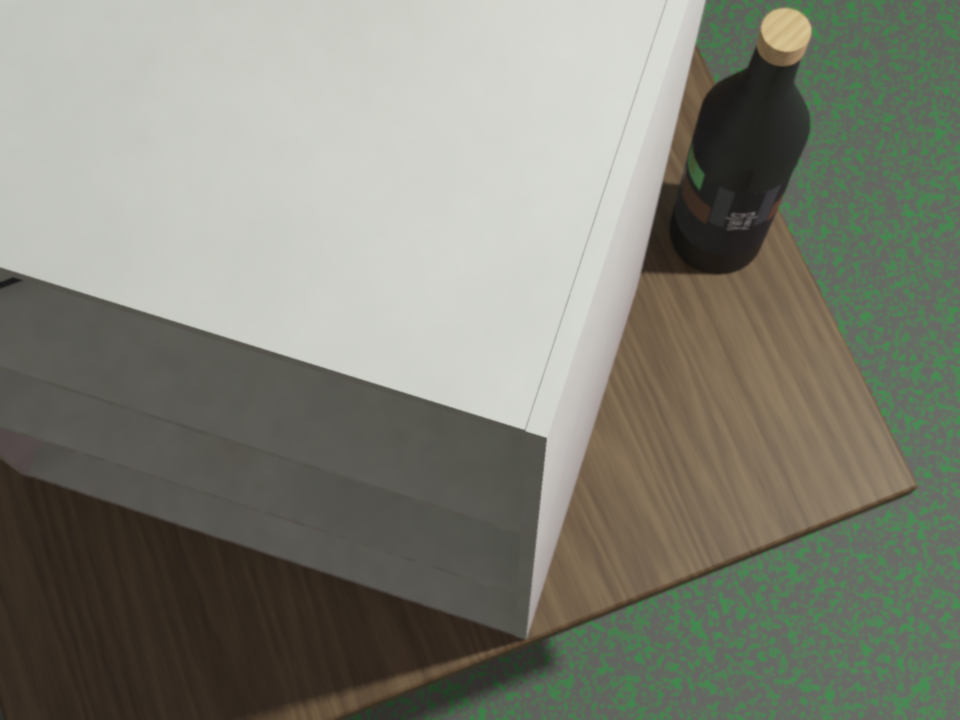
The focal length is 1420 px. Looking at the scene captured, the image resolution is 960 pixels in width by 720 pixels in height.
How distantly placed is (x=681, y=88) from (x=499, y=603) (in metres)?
0.429

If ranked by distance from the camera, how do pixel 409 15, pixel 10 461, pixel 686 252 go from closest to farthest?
1. pixel 409 15
2. pixel 10 461
3. pixel 686 252

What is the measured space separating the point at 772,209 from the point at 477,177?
53.2 cm

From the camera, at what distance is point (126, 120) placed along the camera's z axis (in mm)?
563

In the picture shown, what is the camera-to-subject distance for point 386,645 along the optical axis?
104.4 centimetres

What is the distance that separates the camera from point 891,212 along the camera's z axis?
1853 mm

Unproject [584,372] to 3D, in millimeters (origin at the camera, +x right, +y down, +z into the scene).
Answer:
(49, 6, 660)

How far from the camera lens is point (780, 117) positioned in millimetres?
926

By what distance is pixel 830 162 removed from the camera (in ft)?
6.159

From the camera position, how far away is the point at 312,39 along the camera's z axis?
1.882ft

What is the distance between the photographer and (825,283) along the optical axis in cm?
182.3

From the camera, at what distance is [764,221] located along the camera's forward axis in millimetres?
1051

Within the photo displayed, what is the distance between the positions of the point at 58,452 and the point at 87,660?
160 millimetres

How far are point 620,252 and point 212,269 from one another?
20.1cm

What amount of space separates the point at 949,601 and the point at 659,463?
767mm

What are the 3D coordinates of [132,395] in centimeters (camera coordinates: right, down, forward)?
(-17.6, 1.8, 71.8)

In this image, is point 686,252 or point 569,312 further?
point 686,252

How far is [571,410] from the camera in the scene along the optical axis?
646 mm

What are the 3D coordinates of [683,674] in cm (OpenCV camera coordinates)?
(23.9, 37.0, 166.9)

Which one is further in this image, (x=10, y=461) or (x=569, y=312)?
(x=10, y=461)

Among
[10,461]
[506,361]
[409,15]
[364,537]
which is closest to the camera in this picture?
[506,361]

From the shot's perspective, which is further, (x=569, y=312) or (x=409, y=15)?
(x=409, y=15)

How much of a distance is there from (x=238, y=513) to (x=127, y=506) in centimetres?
8.5
